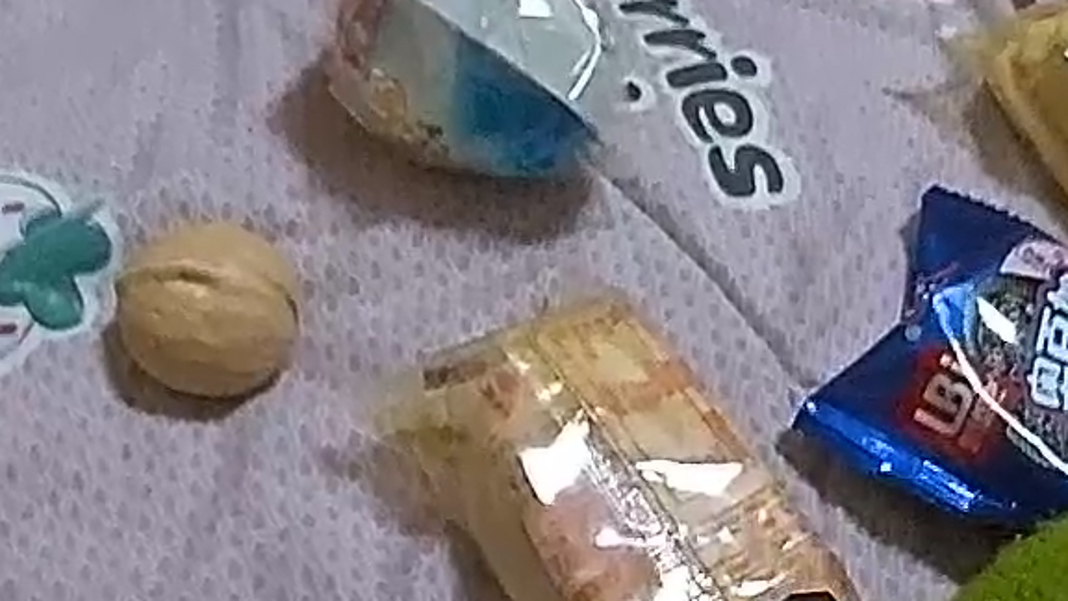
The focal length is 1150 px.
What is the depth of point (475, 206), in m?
0.242
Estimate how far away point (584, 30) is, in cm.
21.9
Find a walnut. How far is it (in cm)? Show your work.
Location: (206, 310)
Edges: (116, 302), (300, 321)
Span in the image = sqrt((300 - 116)**2 + (321 - 302)**2) = 185 px
True span ~ 3.5 cm
Distance from the camera = focal length * true span / span in the image = 1150 * 3.5 / 185 = 21.8 cm
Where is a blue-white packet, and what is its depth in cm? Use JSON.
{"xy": [471, 73], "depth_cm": 21.7}
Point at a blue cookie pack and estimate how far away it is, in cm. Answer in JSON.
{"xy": [1009, 379], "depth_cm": 18.2}
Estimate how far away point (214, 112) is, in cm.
26.3
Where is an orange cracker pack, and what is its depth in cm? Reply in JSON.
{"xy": [620, 514], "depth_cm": 17.0}
